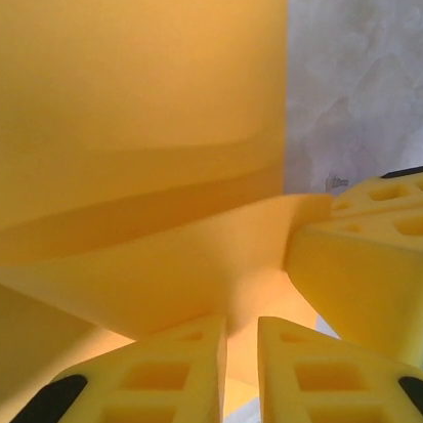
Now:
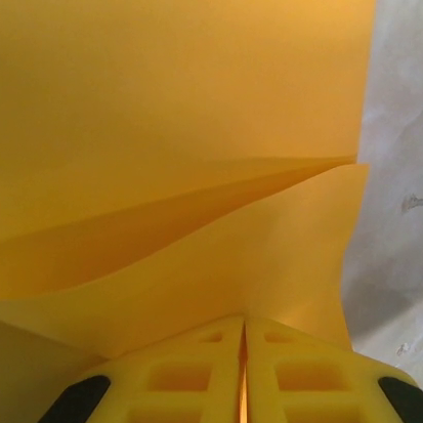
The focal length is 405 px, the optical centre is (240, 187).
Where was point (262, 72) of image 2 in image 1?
[187, 68]
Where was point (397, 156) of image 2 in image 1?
[316, 140]
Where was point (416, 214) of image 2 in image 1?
[341, 192]
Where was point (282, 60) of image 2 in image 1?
[203, 59]
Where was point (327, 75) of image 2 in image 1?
[243, 71]
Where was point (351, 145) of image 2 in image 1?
[271, 129]
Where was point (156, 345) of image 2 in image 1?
moved
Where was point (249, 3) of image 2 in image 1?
[172, 16]
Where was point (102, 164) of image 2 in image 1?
[62, 136]
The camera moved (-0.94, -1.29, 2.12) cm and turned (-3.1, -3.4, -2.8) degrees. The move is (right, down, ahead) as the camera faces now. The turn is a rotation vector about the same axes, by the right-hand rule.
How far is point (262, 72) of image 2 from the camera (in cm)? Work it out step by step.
Match in image 1: (187, 68)
Lens distortion: small
Without the rotation = (187, 68) rotated by (3.1, 3.4, 2.8) degrees = (217, 43)
Disparity in x = 217 − 262 = -45 px
Pixels from centre = 217 − 240 = -23 px
Depth = (focal length × move right − pixels from centre × move ahead) ÷ disparity = (405 × (-0.94) − (-23) × 2.12) ÷ (-45) = (-380.7 − (-48.76)) ÷ (-45) = -331.94 ÷ (-45) = 7.4 cm
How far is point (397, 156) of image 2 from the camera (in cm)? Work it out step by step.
Match in image 1: (316, 140)
Lens distortion: small
Without the rotation = (316, 140) rotated by (3.1, 3.4, 2.8) degrees = (345, 121)
Disparity in x = 345 − 397 = -52 px
Pixels from centre = 345 − 240 = 105 px
Depth = (focal length × move right − pixels from centre × move ahead) ÷ disparity = (405 × (-0.94) − 105 × 2.12) ÷ (-52) = (-380.7 − 222.6) ÷ (-52) = -603.3 ÷ (-52) = 11.6 cm
